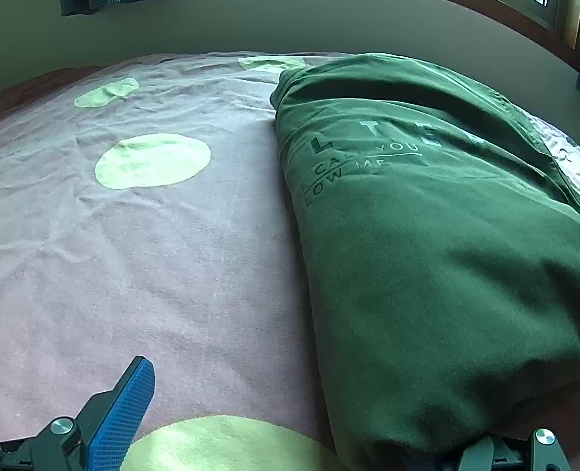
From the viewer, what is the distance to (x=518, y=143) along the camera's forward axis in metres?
0.175

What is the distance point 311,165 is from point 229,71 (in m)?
0.353

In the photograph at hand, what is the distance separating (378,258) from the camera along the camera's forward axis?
0.103 metres

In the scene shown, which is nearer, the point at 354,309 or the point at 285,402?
the point at 354,309

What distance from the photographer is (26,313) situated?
132 mm

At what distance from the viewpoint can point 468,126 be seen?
0.610 feet

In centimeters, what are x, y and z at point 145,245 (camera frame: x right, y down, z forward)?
(-8.9, 0.4, 18.3)

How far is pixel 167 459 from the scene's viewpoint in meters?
0.097

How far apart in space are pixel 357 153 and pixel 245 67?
1.253 ft

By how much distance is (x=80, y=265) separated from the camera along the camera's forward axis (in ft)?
0.540

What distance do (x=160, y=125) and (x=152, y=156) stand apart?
64 millimetres

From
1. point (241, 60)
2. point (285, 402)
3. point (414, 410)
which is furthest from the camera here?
point (241, 60)

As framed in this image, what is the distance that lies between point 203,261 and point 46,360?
0.348 feet

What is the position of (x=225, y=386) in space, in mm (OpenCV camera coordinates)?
(-28, 66, 127)

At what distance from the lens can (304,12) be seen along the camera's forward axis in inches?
23.07

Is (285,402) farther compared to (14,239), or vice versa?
(14,239)

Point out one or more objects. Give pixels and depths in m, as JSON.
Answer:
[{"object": "pink bedsheet", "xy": [49, 250], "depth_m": 0.170}]

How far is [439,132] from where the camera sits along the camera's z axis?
0.160 meters
